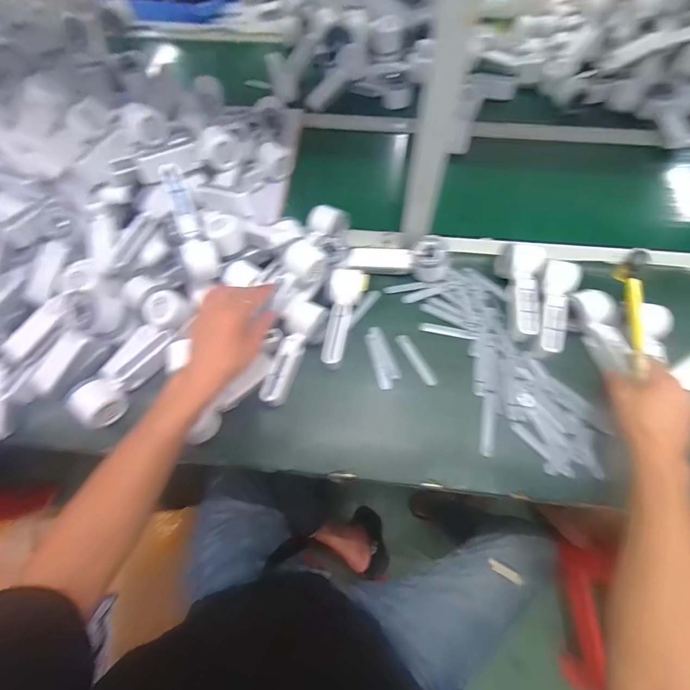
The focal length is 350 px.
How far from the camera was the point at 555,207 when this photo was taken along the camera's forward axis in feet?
2.974

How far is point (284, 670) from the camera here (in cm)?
49.0

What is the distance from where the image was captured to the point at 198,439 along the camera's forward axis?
0.471 m

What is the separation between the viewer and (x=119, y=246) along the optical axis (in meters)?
0.556

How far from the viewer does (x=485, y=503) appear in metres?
1.020

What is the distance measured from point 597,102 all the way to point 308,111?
26.02 inches

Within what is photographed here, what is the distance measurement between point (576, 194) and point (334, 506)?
1094 millimetres

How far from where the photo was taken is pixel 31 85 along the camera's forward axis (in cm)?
57.3

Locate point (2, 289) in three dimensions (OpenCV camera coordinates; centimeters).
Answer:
(-51.3, -8.3, 52.6)

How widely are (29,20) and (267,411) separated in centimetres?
117.8

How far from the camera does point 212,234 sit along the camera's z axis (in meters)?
0.552

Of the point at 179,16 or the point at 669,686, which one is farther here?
the point at 179,16

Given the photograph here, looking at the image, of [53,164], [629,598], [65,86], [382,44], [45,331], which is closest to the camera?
[629,598]

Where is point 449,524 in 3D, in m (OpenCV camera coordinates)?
(0.305, 0.522, 1.026)

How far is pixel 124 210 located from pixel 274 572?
2.049 ft

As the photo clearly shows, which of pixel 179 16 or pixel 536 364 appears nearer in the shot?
pixel 536 364

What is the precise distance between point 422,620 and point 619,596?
0.301 meters

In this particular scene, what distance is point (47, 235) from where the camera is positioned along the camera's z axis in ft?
1.835

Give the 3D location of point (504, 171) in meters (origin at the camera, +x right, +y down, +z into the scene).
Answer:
(0.385, -0.419, 0.850)

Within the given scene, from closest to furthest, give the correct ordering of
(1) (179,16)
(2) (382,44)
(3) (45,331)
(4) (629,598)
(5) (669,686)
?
(5) (669,686) < (4) (629,598) < (3) (45,331) < (2) (382,44) < (1) (179,16)

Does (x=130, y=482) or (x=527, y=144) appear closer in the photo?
(x=130, y=482)

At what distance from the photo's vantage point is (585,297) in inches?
21.63

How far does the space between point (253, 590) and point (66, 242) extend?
2.009ft
